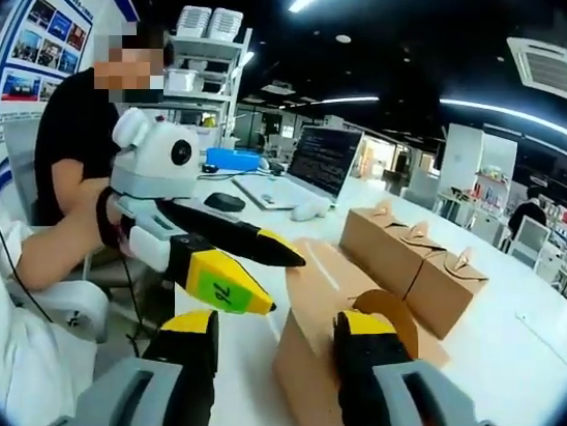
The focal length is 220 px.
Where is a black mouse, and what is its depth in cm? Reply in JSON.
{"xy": [222, 201], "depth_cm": 50.4}
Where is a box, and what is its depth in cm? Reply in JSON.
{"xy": [445, 286], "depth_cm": 21.0}
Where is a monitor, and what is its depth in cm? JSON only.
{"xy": [323, 157], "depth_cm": 75.9}
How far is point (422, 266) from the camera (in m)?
0.25
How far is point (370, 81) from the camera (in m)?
3.64
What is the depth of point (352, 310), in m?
0.14
